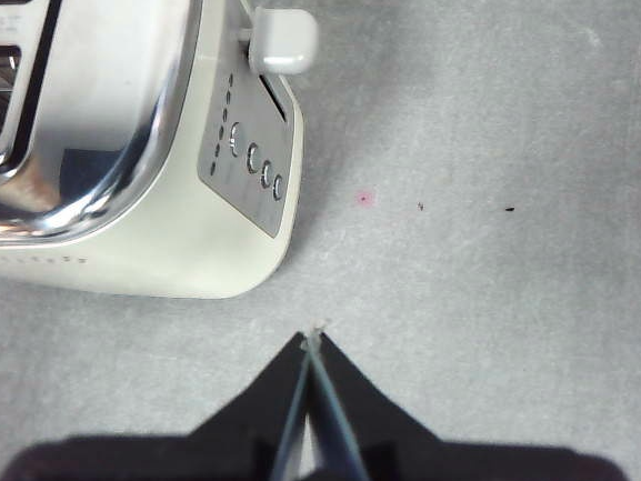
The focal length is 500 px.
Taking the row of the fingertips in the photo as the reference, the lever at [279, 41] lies above it.
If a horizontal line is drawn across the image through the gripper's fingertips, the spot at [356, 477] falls below it.
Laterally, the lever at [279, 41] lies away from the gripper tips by 1.6 cm to the left.
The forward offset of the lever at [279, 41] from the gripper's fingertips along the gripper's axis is 11.2 cm.
